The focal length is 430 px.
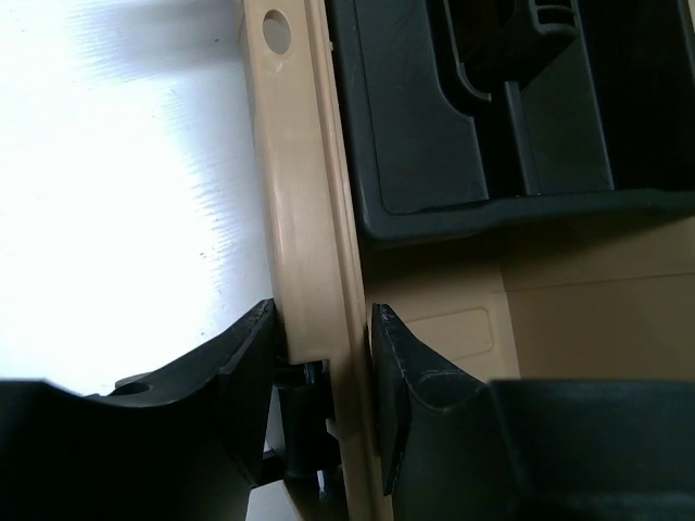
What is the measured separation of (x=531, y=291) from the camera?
11.59 inches

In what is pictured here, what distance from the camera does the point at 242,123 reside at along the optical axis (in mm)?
307

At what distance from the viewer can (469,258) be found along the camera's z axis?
31.0cm

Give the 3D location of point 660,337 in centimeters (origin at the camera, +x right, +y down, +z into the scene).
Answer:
(16.4, 3.7, 21.5)

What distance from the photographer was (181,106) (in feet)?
0.967

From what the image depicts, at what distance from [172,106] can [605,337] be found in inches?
12.29

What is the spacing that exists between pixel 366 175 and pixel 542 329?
196mm

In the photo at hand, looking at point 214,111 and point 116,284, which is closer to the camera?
point 116,284

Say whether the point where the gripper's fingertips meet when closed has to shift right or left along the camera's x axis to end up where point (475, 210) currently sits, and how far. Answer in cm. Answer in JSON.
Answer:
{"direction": "right", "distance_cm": 6.0}

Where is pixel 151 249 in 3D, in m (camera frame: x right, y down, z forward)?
(-0.124, -0.010, 0.280)

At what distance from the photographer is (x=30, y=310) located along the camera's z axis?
25.4cm

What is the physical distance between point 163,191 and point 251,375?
0.722 ft

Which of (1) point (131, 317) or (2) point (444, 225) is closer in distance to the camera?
(2) point (444, 225)

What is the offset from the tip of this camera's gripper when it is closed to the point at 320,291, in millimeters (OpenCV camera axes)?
(-1, -8, -13)

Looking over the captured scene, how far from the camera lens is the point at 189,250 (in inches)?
11.31

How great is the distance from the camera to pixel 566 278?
26.9 cm

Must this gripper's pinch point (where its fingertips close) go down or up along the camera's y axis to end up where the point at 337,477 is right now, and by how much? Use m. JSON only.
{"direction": "down", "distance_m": 0.052}

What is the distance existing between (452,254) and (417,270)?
3.1cm

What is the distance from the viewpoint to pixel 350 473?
13.0 cm

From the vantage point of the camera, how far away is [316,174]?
0.142m

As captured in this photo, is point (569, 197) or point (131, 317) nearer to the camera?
point (569, 197)

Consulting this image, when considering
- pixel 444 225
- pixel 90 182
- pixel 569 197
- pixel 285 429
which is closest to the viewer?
pixel 285 429

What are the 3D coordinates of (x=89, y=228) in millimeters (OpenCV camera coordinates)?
(-159, -23, 269)

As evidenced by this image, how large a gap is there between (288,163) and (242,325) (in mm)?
54

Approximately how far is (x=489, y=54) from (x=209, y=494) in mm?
218

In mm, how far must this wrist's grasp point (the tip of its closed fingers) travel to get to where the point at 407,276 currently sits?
153

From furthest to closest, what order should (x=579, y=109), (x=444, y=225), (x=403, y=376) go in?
(x=579, y=109) → (x=444, y=225) → (x=403, y=376)
